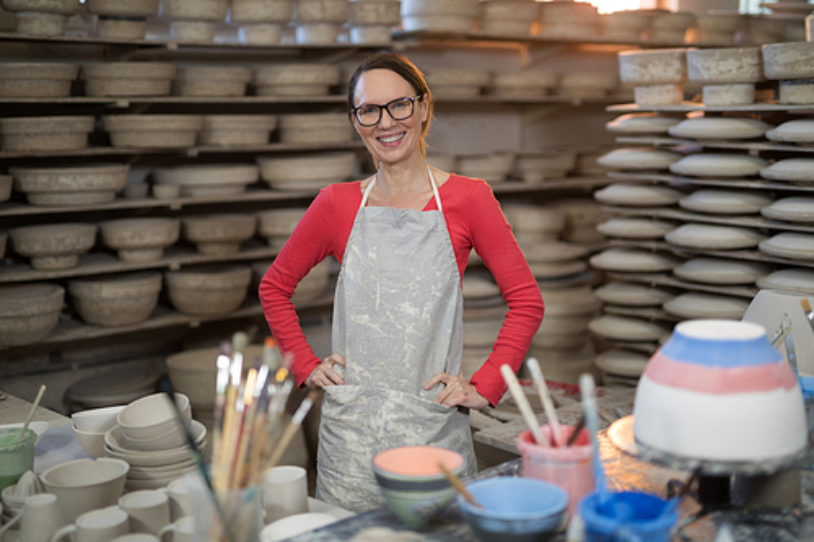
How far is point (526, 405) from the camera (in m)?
1.18
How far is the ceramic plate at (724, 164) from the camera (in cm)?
311.3
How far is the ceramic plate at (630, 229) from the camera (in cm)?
350.0
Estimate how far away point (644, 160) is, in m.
3.46
